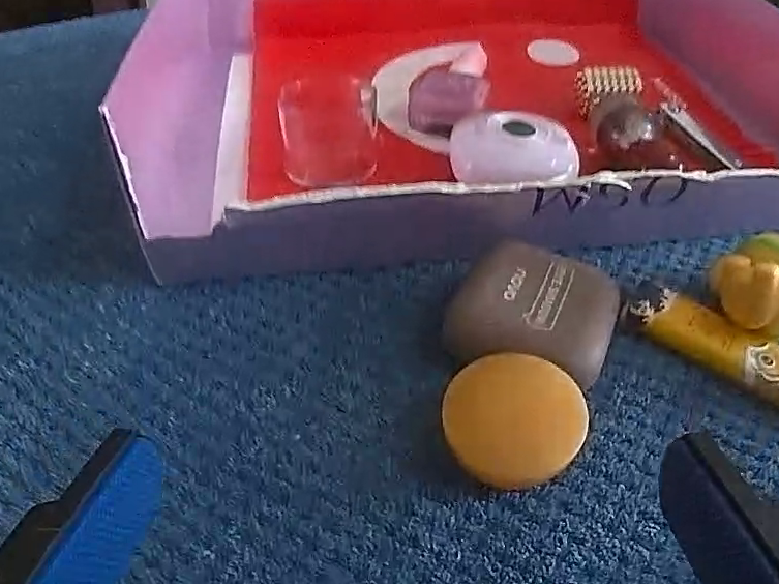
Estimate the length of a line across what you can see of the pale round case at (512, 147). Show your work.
True size ≈ 5.1 cm
Opposite edges: (446, 147), (577, 147)
Size in pixels = 577 − 446 = 131 px
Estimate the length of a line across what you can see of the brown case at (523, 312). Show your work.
True size ≈ 4.7 cm
Opposite edges: (456, 291), (611, 341)
Size in pixels = √((611 − 456)² + (341 − 291)²) = 163 px
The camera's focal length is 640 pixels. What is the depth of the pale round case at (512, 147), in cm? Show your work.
Depth = focal length × true size / size in pixels = 640 × 5.1 / 131 = 24.9 cm
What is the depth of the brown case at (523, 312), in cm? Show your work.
Depth = focal length × true size / size in pixels = 640 × 4.7 / 163 = 18.5 cm
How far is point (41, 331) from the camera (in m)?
0.18
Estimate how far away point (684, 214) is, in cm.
21.6
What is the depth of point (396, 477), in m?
0.15
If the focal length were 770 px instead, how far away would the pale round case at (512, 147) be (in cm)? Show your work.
Depth = focal length × true size / size in pixels = 770 × 5.1 / 131 = 30.0 cm
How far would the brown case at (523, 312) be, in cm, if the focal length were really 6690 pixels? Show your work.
Depth = focal length × true size / size in pixels = 6690 × 4.7 / 163 = 192.9 cm
